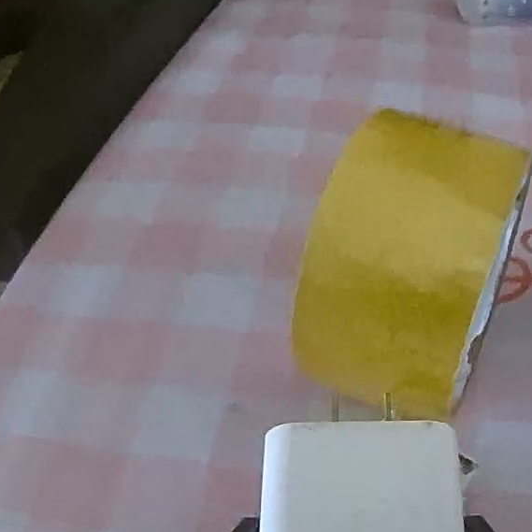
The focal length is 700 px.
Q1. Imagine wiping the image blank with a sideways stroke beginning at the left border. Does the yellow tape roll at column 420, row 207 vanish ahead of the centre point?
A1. No.

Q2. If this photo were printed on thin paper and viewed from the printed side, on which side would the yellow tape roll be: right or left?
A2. Right.

